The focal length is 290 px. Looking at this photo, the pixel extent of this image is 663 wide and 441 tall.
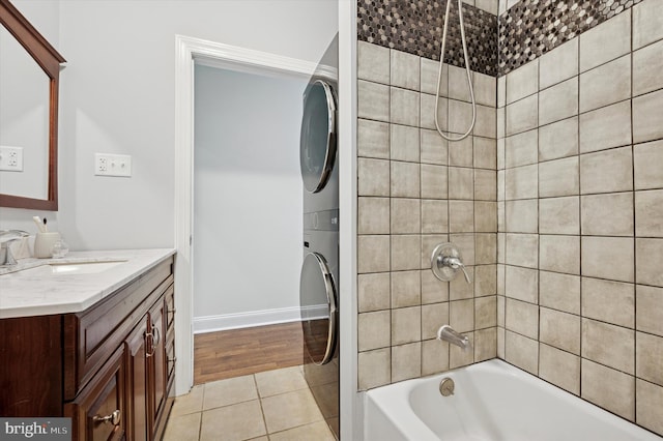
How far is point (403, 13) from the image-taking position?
118 cm

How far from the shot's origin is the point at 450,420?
1172mm

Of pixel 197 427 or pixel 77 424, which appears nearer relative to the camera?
pixel 77 424

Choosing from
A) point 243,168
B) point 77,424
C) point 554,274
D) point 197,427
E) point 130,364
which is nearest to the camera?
point 77,424

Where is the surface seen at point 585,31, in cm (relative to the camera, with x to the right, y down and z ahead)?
(90, -67, 104)

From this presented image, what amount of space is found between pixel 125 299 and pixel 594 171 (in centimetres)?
158

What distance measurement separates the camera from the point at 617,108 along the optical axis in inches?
37.6

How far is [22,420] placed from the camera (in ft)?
1.82

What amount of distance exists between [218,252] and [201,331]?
730 mm

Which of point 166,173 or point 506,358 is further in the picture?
point 166,173

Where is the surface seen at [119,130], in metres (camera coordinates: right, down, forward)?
(-1.20, -0.51, 1.66)

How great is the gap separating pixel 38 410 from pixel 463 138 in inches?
58.3

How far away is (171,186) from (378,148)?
4.21 feet

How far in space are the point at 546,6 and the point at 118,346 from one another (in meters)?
1.93

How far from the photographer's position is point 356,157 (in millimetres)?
1108

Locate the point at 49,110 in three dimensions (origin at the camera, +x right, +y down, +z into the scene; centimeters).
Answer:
(-143, -56, 149)

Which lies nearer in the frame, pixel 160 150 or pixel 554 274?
pixel 554 274

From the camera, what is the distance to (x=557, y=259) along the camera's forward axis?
1.14 meters

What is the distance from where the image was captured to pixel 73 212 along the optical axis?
159 centimetres

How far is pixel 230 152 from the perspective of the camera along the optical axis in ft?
9.19

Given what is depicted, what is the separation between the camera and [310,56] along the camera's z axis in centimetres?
208

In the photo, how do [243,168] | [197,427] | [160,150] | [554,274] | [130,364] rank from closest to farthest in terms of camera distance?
[130,364], [554,274], [197,427], [160,150], [243,168]

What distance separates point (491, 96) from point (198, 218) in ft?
8.01
